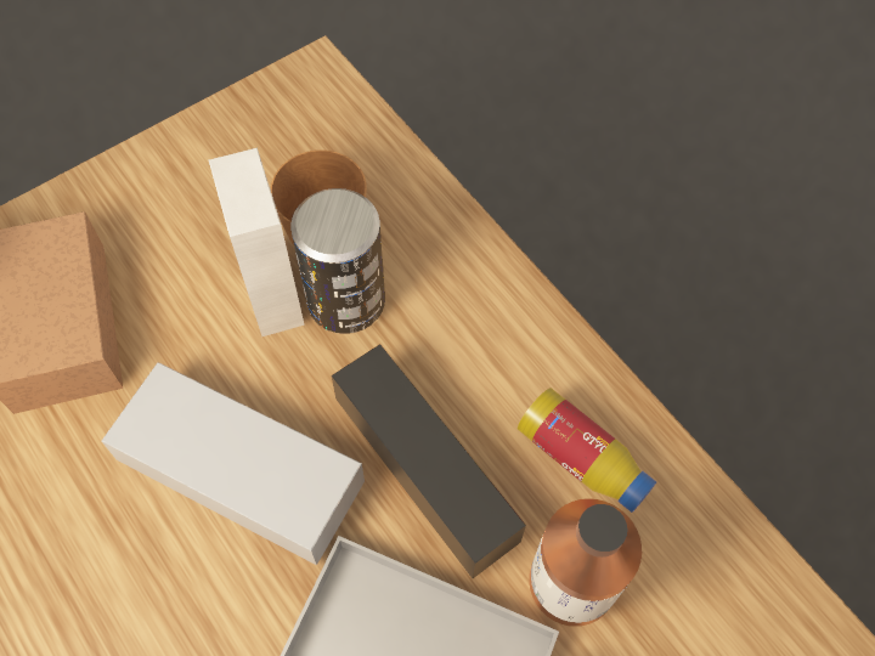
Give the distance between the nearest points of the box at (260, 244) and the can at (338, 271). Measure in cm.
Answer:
0.7
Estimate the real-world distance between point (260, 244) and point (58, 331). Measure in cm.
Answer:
18.5
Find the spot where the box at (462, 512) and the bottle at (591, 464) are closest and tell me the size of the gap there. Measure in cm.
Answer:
5.0
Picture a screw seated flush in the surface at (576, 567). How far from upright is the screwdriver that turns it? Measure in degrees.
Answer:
56
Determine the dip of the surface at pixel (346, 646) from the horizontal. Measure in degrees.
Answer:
0
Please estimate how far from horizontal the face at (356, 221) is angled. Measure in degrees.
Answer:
0
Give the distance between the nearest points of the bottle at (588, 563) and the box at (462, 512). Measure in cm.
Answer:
1.5
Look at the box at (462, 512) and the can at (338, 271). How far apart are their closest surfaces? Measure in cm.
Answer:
3.8
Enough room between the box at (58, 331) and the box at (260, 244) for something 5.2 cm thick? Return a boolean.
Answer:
True
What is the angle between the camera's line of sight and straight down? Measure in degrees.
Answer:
28
